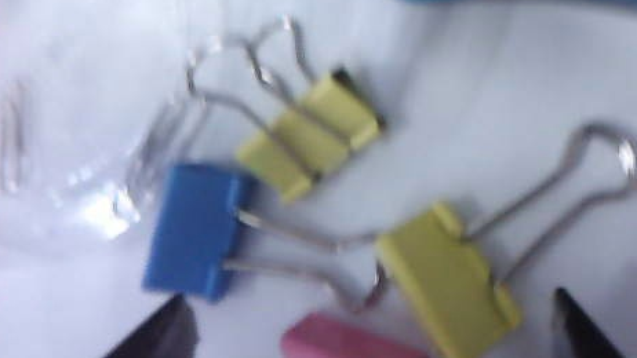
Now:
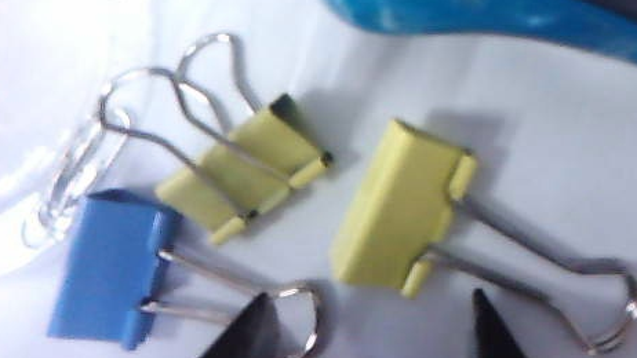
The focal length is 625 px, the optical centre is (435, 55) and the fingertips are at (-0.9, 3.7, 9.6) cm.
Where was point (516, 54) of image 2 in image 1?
[547, 15]
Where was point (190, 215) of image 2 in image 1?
[264, 177]
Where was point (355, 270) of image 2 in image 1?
[407, 226]
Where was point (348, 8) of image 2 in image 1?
out of view
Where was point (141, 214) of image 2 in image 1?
[220, 177]
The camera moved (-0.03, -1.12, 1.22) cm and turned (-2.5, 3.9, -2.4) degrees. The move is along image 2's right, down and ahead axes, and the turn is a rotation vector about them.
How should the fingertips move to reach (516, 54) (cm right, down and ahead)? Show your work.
In image 1: (547, 15)
Lens distortion: small
Corrected for the turn = (547, 15) rotated by (2.5, -3.9, 2.4) degrees = (506, -8)
Disparity in y = -8 − 54 = -62 px
Pixels from centre = -8 − 55 = -63 px
Depth = (focal length × move down − pixels from centre × move ahead) / disparity = (625 × (-1.12) − (-63) × 1.22) / (-62) = (-700 − (-76.86)) / (-62) = -623.14 / (-62) = 10.1 cm
Right of the camera = (x − centre x) × depth / focal length = (516 − 435) × 10.1 / 625 = 1.3 cm
Down from the camera = (y − centre y) × depth / focal length = (54 − 55) × 10.1 / 625 = 0.0 cm
Offset = (right, down, depth) − fingertips = (1.3, 0.0, 10.1) − (-0.9, 3.7, 9.6) = (2.2, -3.7, 0.5) cm
Between the fingers? no
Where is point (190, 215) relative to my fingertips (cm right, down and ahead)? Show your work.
In image 1: (264, 177)
Lens distortion: small
Corrected for the turn = (264, 177) rotated by (2.5, -3.9, 2.4) degrees = (214, 143)
Disparity in y = 143 − 215 = -72 px
Pixels from centre = 143 − 55 = 88 px
Depth = (focal length × move down − pixels from centre × move ahead) / disparity = (625 × (-1.12) − 88 × 1.22) / (-72) = (-700 − 107.36) / (-72) = -807.36 / (-72) = 11.2 cm
Right of the camera = (x − centre x) × depth / focal length = (190 − 435) × 11.2 / 625 = -4.4 cm
Down from the camera = (y − centre y) × depth / focal length = (215 − 55) × 11.2 / 625 = 2.9 cm
Offset = (right, down, depth) − fingertips = (-4.4, 2.9, 11.2) − (-0.9, 3.7, 9.6) = (-3.5, -0.8, 1.6) cm
Between the fingers? no
